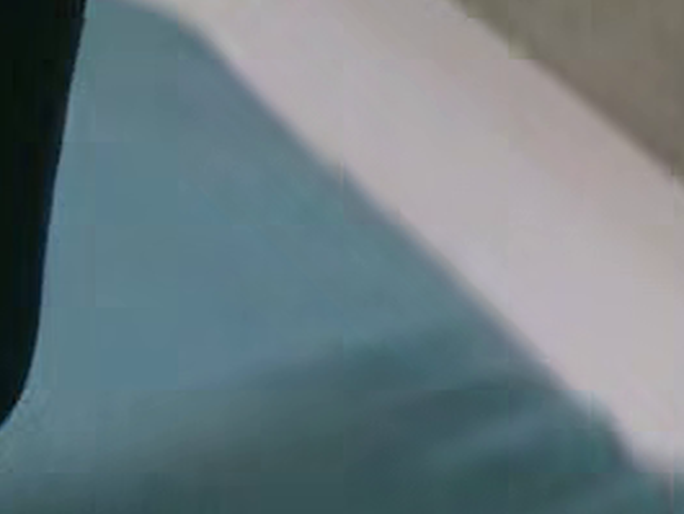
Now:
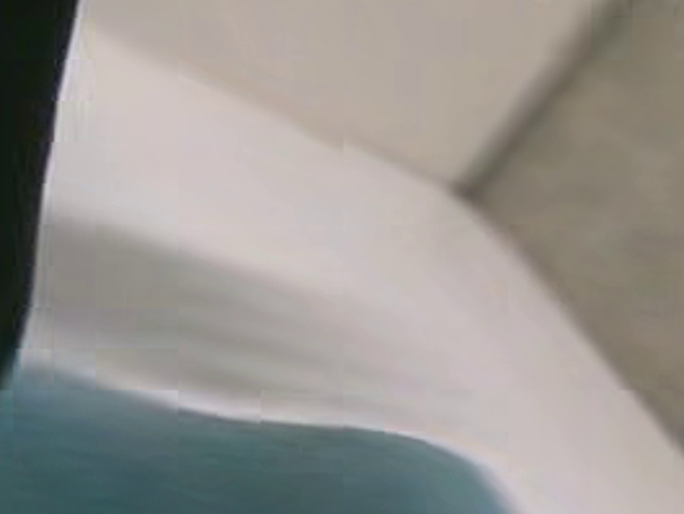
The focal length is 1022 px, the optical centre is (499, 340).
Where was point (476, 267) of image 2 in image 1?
out of view
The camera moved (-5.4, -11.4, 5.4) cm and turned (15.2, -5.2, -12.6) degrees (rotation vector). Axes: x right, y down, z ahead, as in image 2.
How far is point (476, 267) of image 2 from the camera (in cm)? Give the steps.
In image 1: out of view, so can't triangulate
Depth ≈ 78.6 cm
